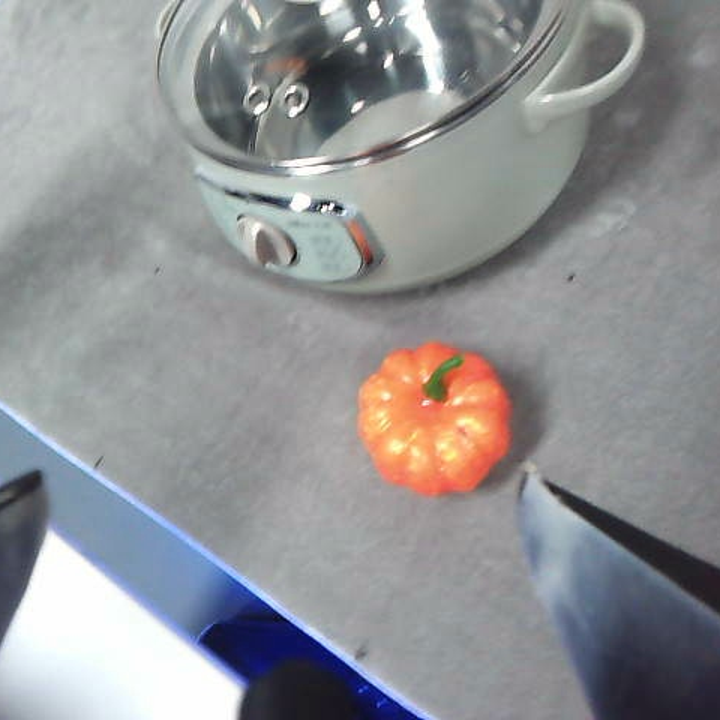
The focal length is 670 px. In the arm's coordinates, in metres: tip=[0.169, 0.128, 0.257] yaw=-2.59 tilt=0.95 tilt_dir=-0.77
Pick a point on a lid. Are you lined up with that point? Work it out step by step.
Lid: at (288, 86)
Spot straight below the gripper: (439, 655)
Gap right in the picture ≈ -0.060 m
Gap up in the picture ≈ 0.372 m
Picture right, in the arm's axes = (cos(yaw), sin(yaw)) = (cos(-2.59), sin(-2.59)) = (-0.852, -0.524)
Picture up, in the arm's axes = (-sin(yaw), cos(yaw)) = (0.524, -0.852)
Move = gap right × picture right + gap up × picture up = -0.060 × (-0.852, -0.524) + 0.372 × (0.524, -0.852) = (0.246, -0.286) m
Goal = tip + move = (0.169, 0.128) + (0.246, -0.286) = (0.415, -0.158) m
Length of the move = √(0.246² + (-0.286)²) = 0.377 m
Lined up (within 0.02 m)? 0.377 ≥ 0.02, so no
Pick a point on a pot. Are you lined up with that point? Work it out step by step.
Pot: at (318, 96)
Spot straight below the gripper: (439, 655)
Gap right in the picture ≈ -0.041 m
Gap up in the picture ≈ 0.375 m
Picture right, in the arm's axes = (cos(yaw), sin(yaw)) = (cos(-2.59), sin(-2.59)) = (-0.852, -0.524)
Picture up, in the arm's axes = (-sin(yaw), cos(yaw)) = (0.524, -0.852)
Move = gap right × picture right + gap up × picture up = -0.041 × (-0.852, -0.524) + 0.375 × (0.524, -0.852) = (0.231, -0.298) m
Goal = tip + move = (0.169, 0.128) + (0.231, -0.298) = (0.400, -0.170) m
Length of the move = √(0.231² + (-0.298)²) = 0.377 m
Lined up (within 0.02 m)? 0.377 ≥ 0.02, so no
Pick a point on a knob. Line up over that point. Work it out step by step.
Knob: at (264, 243)
Spot straight below the gripper: (439, 655)
Gap right in the picture ≈ -0.064 m
Gap up in the picture ≈ 0.205 m
Picture right, in the arm's axes = (cos(yaw), sin(yaw)) = (cos(-2.59), sin(-2.59)) = (-0.852, -0.524)
Picture up, in the arm's axes = (-sin(yaw), cos(yaw)) = (0.524, -0.852)
Move = gap right × picture right + gap up × picture up = -0.064 × (-0.852, -0.524) + 0.205 × (0.524, -0.852) = (0.162, -0.141) m
Goal = tip + move = (0.169, 0.128) + (0.162, -0.141) = (0.331, -0.013) m
Length of the move = √(0.162² + (-0.141)²) = 0.215 m
Lined up before moving (within 0.02 m)? 0.215 ≥ 0.02, so no
